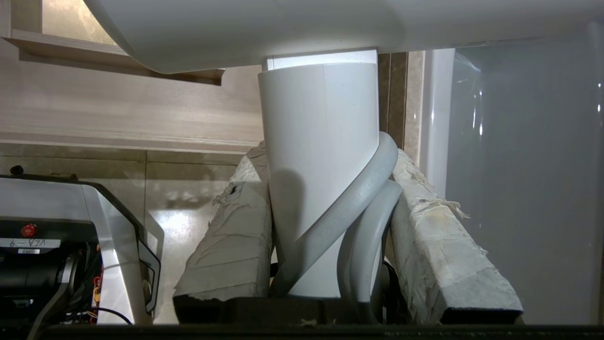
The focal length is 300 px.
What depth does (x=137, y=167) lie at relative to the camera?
3.028 feet

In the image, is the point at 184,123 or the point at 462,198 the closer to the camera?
the point at 462,198

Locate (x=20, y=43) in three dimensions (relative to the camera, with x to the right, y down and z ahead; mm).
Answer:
(-514, -231, 554)

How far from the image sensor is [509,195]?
543 millimetres

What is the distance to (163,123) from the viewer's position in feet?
2.414

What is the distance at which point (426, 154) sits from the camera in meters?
0.585

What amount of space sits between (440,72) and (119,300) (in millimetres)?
913

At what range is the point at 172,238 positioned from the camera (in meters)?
0.972

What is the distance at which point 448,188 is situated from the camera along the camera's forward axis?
23.85 inches

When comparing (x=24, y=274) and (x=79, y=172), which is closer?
(x=24, y=274)

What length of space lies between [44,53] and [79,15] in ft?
0.493

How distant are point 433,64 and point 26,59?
0.829m

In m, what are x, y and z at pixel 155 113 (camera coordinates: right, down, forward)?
(-0.352, -0.137, 0.728)

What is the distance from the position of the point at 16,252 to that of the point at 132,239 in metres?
0.226

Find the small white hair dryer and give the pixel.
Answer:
(320,142)

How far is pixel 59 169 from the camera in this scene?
85.1 cm

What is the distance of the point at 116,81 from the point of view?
692 mm
